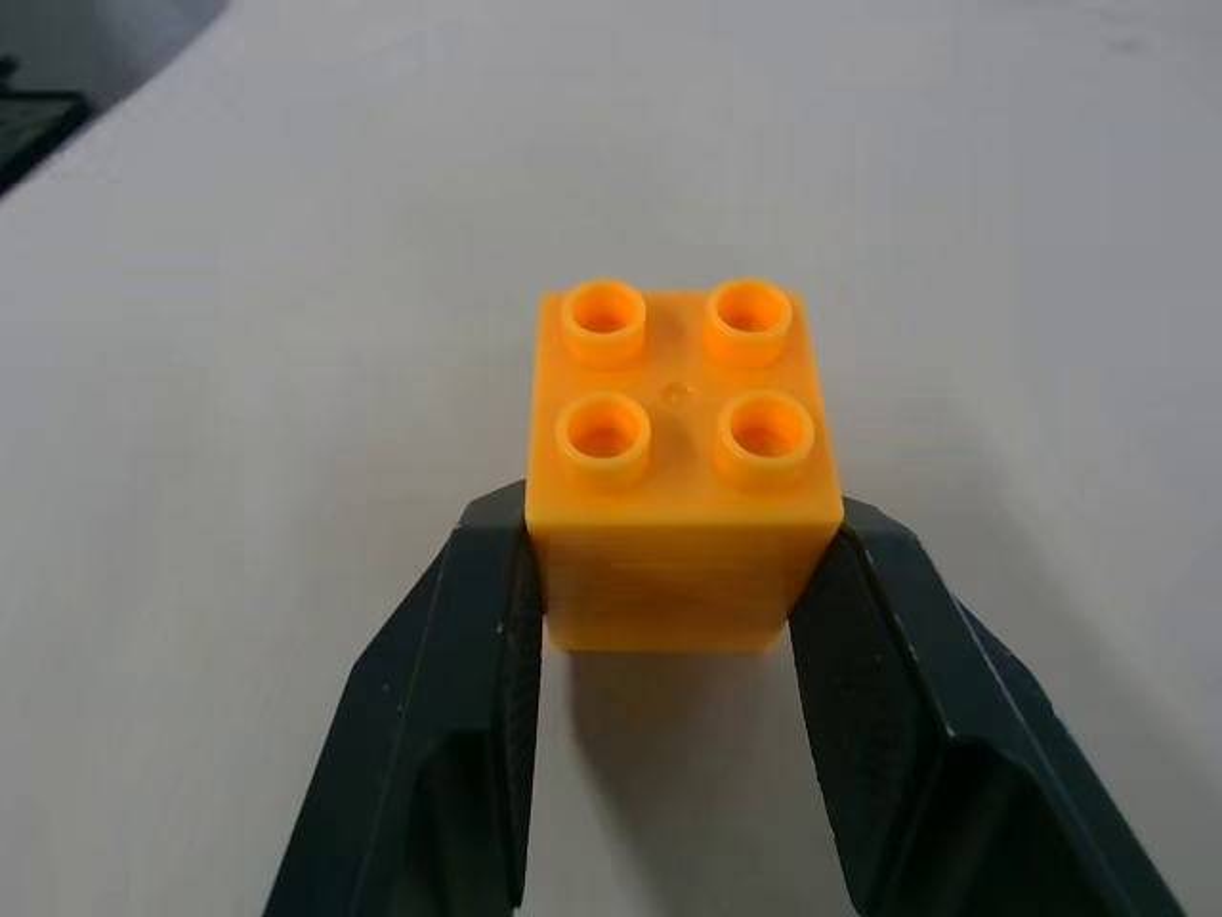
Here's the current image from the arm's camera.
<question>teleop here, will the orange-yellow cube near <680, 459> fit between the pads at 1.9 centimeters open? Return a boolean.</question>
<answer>false</answer>
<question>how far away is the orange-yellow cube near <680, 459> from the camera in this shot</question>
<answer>About 7.9 centimeters from the camera.</answer>
